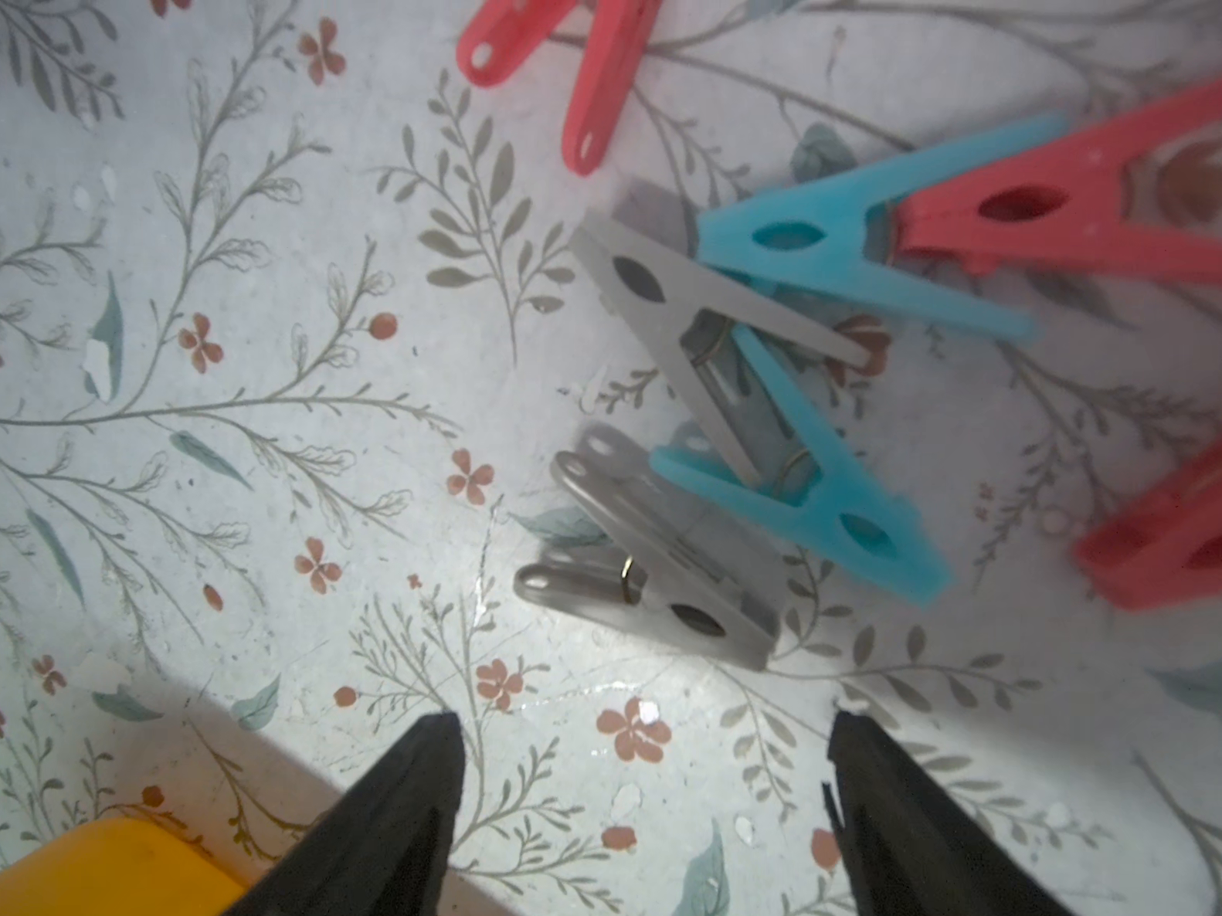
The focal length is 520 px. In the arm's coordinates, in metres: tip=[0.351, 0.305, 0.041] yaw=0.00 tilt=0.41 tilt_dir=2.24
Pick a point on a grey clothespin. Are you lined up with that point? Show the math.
Grey clothespin: pixel (654, 593)
Spot straight below the gripper: (673, 675)
Offset right in the image ≈ -0.002 m
Offset up in the image ≈ 0.023 m
Image right, in the arm's axes = (cos(yaw), sin(yaw)) = (cos(0.00), sin(0.00)) = (1.000, 0.000)
Image up, in the arm's axes = (-sin(yaw), cos(yaw)) = (0.000, 1.000)
Move = offset right × image right + offset up × image up = -0.002 × (1.000, 0.000) + 0.023 × (0.000, 1.000) = (-0.002, 0.023) m
Target = tip + move = (0.351, 0.305) + (-0.002, 0.023) = (0.349, 0.328) m
Length of the move = √((-0.002)² + 0.023²) = 0.023 m
Lined up (within 0.02 m)? 0.023 ≥ 0.02, so no
